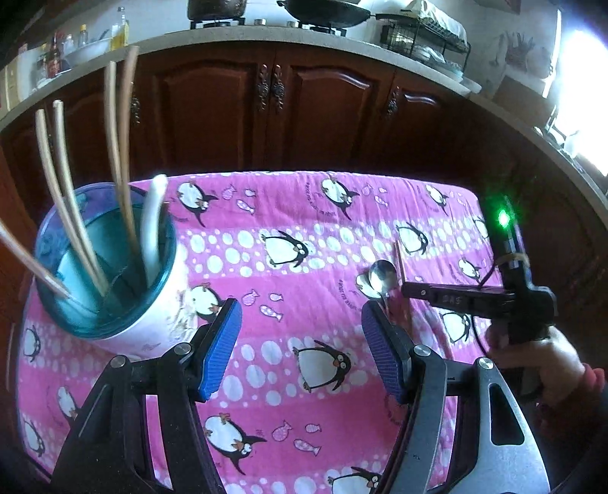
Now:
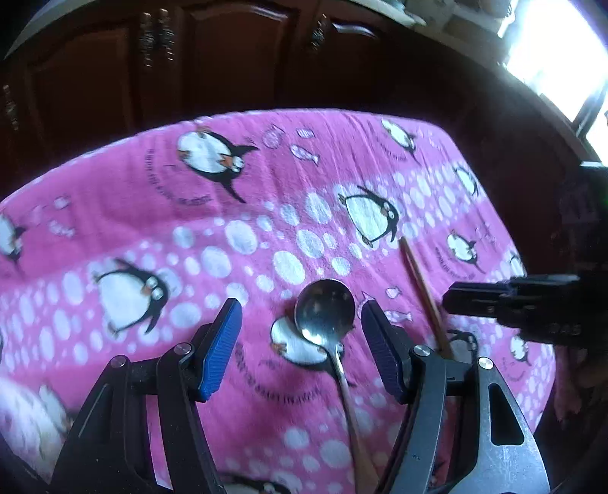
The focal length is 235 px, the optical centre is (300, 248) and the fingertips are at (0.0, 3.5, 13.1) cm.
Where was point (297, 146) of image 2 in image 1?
[378, 197]
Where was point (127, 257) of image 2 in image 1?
[287, 231]
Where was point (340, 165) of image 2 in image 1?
[398, 210]
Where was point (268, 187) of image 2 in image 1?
[362, 214]
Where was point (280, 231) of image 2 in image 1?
[365, 237]
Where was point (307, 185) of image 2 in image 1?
[380, 217]
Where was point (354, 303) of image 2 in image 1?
[397, 275]
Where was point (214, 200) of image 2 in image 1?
[336, 215]
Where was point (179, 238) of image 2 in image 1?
[316, 229]
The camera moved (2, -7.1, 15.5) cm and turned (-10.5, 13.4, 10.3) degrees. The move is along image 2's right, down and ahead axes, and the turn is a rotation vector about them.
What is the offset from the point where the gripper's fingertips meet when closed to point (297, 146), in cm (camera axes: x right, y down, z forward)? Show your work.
Same point in image 1: (378, 197)
Lens distortion: too large to triangulate
Estimated depth ≈ 16.8 cm
Right of the camera ≈ -0.2 cm
Down from the camera ≈ -7.8 cm
Offset = (right, down, depth) − fingertips = (-0.2, -7.8, 16.8) − (0.0, 3.5, 13.1) = (-0.2, -11.3, 3.7) cm
Is that point where the fingertips would close? no
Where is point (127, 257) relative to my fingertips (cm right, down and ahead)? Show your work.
Same point in image 1: (287, 231)
Lens distortion: too large to triangulate
Estimated depth ≈ 12.3 cm
Right of the camera ≈ -11.4 cm
Down from the camera ≈ 0.6 cm
Offset = (right, down, depth) − fingertips = (-11.4, 0.6, 12.3) − (0.0, 3.5, 13.1) = (-11.4, -2.9, -0.8) cm
Is that point where the fingertips would close? no
